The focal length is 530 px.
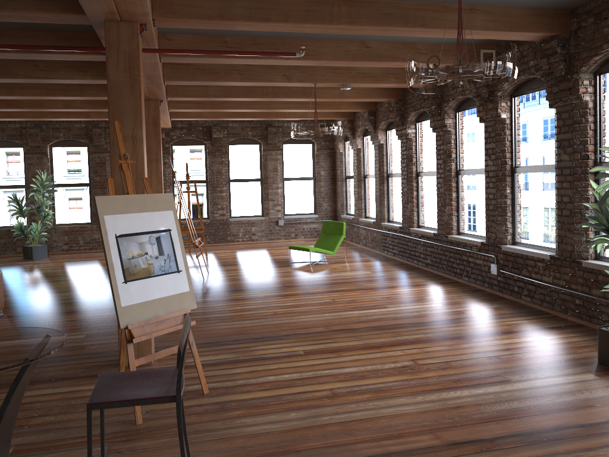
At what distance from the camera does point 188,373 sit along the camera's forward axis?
14.9ft

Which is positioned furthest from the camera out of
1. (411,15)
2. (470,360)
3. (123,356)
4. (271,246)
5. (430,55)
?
(271,246)

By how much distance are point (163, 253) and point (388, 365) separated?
7.11 feet

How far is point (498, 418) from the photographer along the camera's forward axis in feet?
11.6

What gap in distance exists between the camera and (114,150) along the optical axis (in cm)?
466

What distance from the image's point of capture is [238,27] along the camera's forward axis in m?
5.05

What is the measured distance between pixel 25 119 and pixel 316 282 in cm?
741

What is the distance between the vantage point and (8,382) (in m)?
4.45

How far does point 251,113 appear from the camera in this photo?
1225 centimetres

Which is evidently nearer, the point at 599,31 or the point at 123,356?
the point at 123,356

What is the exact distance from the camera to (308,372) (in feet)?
14.7

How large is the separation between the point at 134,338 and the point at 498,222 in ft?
17.3

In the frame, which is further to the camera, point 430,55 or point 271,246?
point 271,246

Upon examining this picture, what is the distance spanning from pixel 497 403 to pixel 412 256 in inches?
244

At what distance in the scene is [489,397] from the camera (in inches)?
153

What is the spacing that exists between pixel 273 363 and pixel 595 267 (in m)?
3.48

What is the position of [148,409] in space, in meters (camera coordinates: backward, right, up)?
(-3.84, -1.14, -1.50)

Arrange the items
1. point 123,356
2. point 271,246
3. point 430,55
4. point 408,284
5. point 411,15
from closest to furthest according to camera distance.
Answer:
point 430,55
point 123,356
point 411,15
point 408,284
point 271,246

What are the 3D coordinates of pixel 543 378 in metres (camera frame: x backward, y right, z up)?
(-4.22, 1.92, -1.39)

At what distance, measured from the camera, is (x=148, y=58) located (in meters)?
6.00

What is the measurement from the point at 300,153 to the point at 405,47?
8.02m

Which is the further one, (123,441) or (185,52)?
(185,52)

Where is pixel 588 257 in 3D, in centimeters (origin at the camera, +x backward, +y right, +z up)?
(-570, 307, -58)
